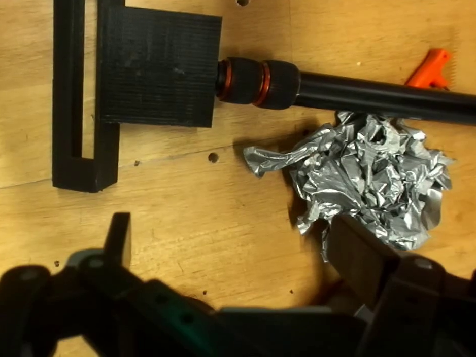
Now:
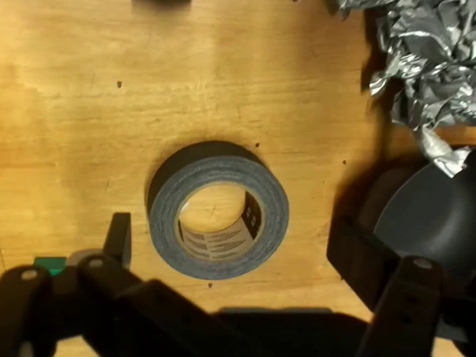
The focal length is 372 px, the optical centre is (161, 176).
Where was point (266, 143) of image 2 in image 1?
[212, 289]
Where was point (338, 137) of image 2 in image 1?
[280, 270]
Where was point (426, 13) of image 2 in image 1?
[330, 171]
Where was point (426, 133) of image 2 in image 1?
hidden
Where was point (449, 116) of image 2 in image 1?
hidden
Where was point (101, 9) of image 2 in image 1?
[29, 200]
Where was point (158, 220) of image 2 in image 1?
out of view
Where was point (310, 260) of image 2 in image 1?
out of view
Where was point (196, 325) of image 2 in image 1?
on the gripper
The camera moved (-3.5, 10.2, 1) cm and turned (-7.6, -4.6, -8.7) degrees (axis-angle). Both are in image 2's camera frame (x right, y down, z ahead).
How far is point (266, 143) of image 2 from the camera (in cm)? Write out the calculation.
Match in image 1: (212, 289)
Lens distortion: small
Corrected for the turn = (212, 289) rotated by (7.6, 4.6, 8.7) degrees = (227, 247)
Parallax in y = 247 - 143 = 104 px
Pixels from centre = 247 - 176 = 71 px
Depth = (focal length * move down - pixels from centre * move ahead) / parallax = (372 * 10.2 - 71 * 1) / 104 = (3794.4 - 71) / 104 = 3723.4 / 104 = 35.8 cm
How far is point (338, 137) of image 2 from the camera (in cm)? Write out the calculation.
Match in image 1: (280, 270)
Lens distortion: small
Corrected for the turn = (280, 270) rotated by (7.6, 4.6, 8.7) degrees = (298, 240)
Parallax in y = 240 - 137 = 103 px
Pixels from centre = 240 - 176 = 64 px
Depth = (focal length * move down - pixels from centre * move ahead) / parallax = (372 * 10.2 - 64 * 1) / 103 = (3794.4 - 64) / 103 = 3730.4 / 103 = 36.2 cm
